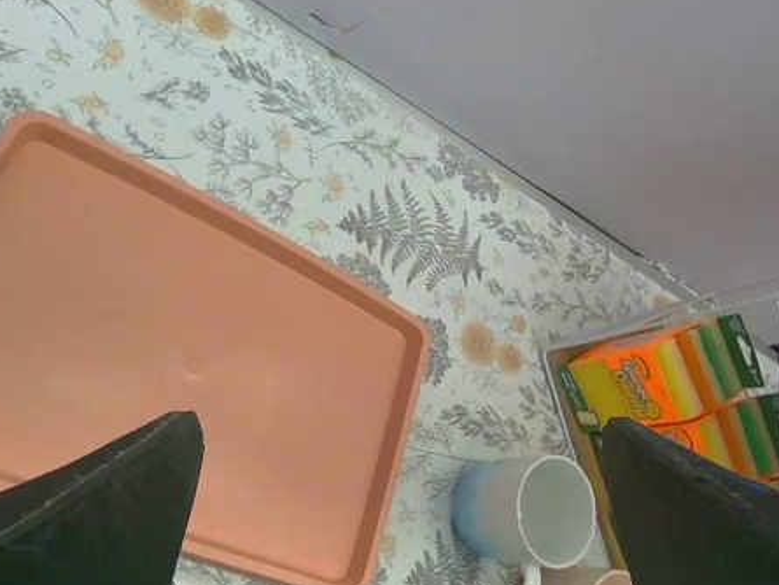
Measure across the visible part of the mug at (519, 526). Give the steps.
Real span ≈ 11.0 cm
Opposite edges: (474, 550), (592, 489)
Span in the image = sqrt((592 - 474)^2 + (550 - 489)^2) = 133 px
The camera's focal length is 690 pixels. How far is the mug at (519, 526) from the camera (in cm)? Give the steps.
Depth = focal length * real span / span in the image = 690 * 11.0 / 133 = 57.1 cm
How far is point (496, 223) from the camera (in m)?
0.685
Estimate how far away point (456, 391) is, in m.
0.618
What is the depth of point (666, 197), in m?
0.726
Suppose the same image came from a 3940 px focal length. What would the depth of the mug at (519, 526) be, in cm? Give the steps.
Depth = focal length * real span / span in the image = 3940 * 11.0 / 133 = 325.9 cm
